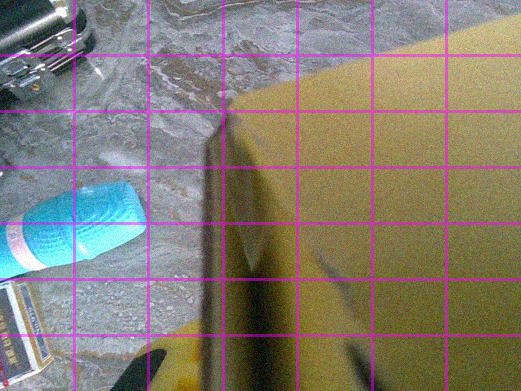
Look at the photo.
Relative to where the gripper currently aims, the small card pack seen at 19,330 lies 15cm to the left and 9cm down.
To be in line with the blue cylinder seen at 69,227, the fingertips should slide 12cm to the left.
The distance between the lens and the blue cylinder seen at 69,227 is 18cm.
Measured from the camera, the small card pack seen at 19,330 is 19cm away.
